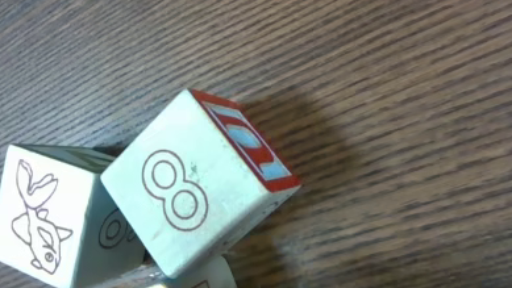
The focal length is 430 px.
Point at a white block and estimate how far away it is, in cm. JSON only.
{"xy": [196, 180], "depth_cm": 8.9}
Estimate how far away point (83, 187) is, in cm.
9.9
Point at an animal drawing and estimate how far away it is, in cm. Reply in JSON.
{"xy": [38, 233], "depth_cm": 10.4}
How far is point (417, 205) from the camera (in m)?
0.10
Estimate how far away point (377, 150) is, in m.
0.11
